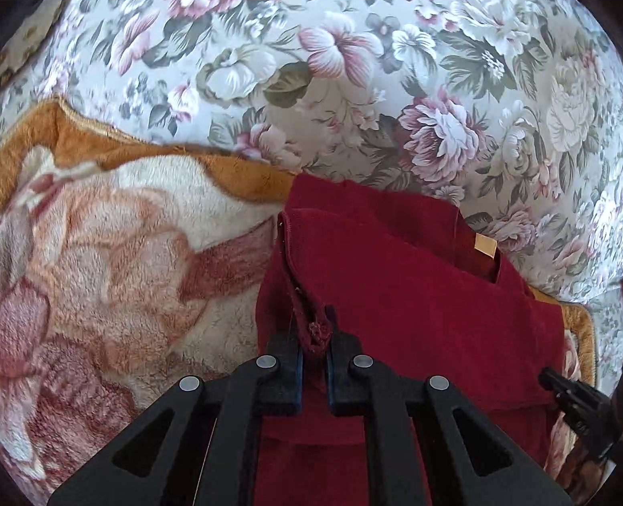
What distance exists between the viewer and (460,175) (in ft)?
0.618

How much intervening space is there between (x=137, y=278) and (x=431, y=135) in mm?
241

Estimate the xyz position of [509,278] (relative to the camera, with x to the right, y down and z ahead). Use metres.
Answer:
(0.240, 0.030, 0.228)

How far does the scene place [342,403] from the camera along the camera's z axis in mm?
61

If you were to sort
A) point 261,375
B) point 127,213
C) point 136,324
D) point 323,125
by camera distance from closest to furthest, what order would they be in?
1. point 261,375
2. point 136,324
3. point 127,213
4. point 323,125

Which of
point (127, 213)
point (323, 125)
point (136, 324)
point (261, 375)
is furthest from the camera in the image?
point (323, 125)

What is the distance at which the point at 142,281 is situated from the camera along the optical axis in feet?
0.413

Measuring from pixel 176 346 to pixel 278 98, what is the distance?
0.620 ft

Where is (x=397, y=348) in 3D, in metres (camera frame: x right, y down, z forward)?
(0.044, 0.049, 0.115)

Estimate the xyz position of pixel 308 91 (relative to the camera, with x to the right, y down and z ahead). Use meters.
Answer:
(-0.003, -0.126, 0.163)

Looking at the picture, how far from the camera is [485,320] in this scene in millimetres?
151

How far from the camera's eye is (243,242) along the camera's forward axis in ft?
0.545

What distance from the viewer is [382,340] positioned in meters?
0.113

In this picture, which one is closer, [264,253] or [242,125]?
[264,253]

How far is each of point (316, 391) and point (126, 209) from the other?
6.82 inches

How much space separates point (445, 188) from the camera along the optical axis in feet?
0.657

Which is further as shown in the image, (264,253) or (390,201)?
(390,201)

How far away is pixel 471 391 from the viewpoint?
0.119 metres

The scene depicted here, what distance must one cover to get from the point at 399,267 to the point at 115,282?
173mm

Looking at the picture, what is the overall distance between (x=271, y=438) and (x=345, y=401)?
0.057 metres

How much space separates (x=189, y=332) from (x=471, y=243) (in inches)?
9.49

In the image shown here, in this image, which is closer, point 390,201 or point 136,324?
point 136,324

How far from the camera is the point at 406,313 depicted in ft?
0.406
